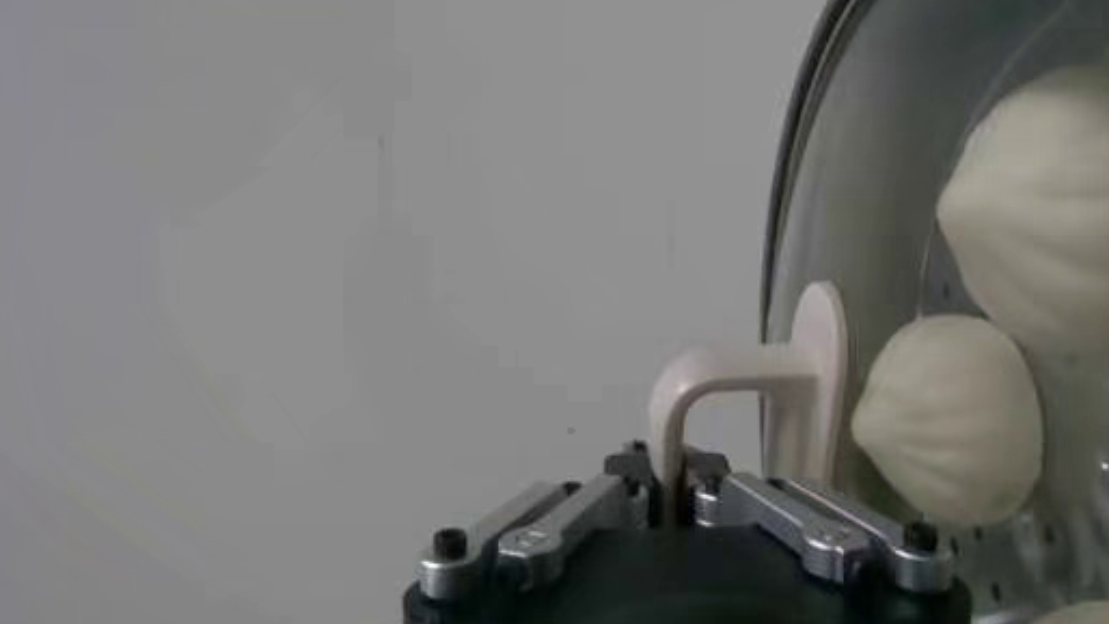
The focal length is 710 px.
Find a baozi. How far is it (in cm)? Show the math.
Location: (1082, 210)
Opposite edges: (1066, 68), (1101, 348)
Size in pixels = √((1101 − 1066)² + (348 − 68)²) = 282 px
True size ≈ 7.8 cm
Distance from the camera = focal length × true size ÷ size in pixels = 710 × 7.8 ÷ 282 = 19.6 cm
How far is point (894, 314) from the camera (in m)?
0.316
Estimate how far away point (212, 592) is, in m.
0.551
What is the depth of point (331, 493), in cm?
54.7
